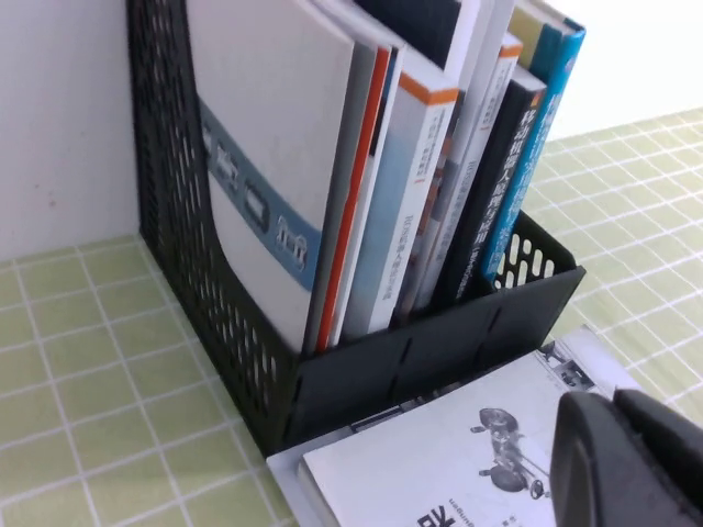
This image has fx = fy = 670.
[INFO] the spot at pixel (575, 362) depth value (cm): 53.7
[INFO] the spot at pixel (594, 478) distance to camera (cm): 8.9
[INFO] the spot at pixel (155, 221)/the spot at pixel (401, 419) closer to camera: spot at pixel (401, 419)
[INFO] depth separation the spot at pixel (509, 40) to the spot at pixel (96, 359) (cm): 14.6
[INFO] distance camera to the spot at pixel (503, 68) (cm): 36.8
